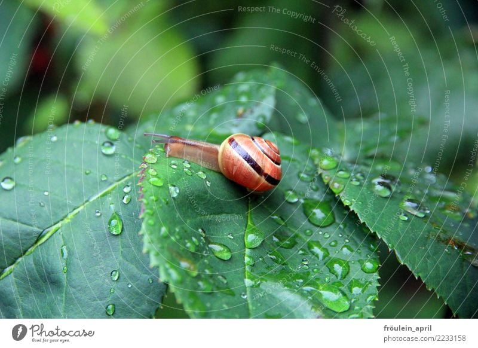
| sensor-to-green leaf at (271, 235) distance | 6.6 inches |
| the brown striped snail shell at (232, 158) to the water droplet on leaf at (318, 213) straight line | 1.1 inches |
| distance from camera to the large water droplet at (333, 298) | 6.3 inches |
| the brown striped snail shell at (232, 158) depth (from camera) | 6.9 inches |
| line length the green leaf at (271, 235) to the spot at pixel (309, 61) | 4.4 inches |
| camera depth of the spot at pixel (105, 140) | 7.2 inches |
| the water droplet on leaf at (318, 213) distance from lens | 7.0 inches |
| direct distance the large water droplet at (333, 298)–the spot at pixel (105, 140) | 3.0 inches |
